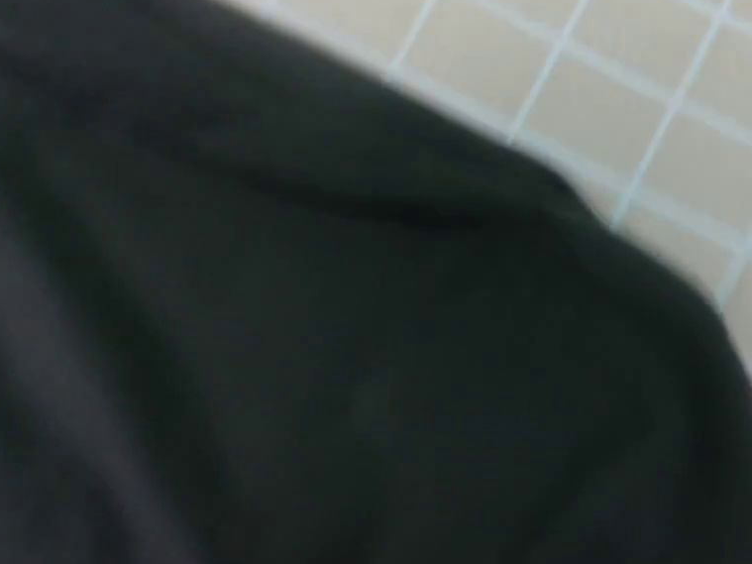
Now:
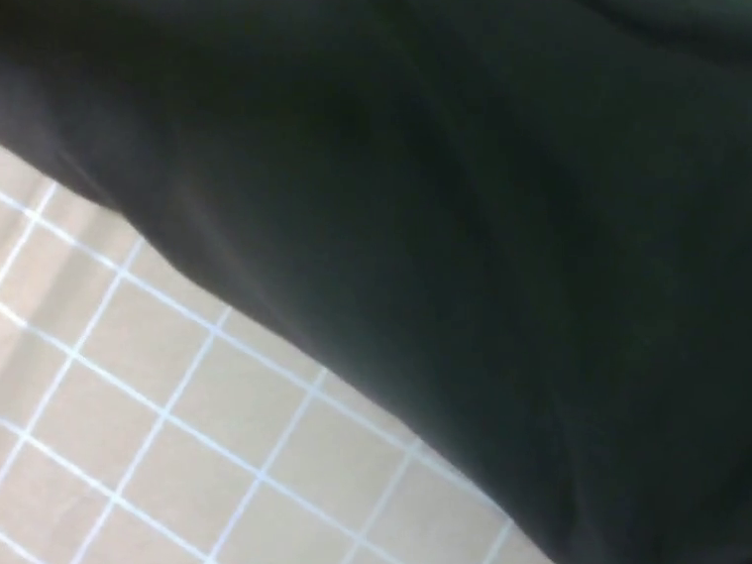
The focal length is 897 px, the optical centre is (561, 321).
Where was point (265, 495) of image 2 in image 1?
out of view
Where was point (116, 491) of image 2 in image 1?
out of view
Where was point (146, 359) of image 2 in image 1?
out of view
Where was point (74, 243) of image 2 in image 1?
out of view
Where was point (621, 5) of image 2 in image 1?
[281, 154]
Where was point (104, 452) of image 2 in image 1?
out of view
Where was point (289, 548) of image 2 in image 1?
out of view
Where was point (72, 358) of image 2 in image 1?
out of view
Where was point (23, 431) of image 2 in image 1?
out of view
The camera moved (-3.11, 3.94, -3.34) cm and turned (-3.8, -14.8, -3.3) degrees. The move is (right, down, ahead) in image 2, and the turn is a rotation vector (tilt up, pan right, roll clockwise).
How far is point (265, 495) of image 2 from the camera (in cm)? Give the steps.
Match in image 1: out of view, so can't triangulate
Depth ~ 35.4 cm
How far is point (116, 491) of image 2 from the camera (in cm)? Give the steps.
Match in image 1: out of view, so can't triangulate
Depth ~ 36.2 cm
